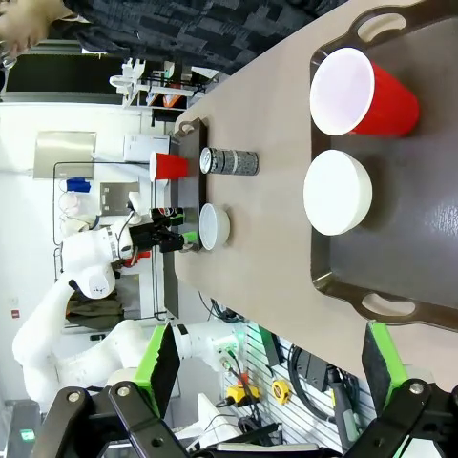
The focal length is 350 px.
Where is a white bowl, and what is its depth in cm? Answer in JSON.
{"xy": [338, 190], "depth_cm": 43.3}
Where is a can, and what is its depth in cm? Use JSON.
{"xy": [215, 161], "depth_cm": 65.3}
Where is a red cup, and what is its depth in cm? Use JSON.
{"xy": [357, 97], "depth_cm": 34.8}
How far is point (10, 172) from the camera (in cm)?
352.5
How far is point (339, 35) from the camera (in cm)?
48.1
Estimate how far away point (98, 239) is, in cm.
75.2
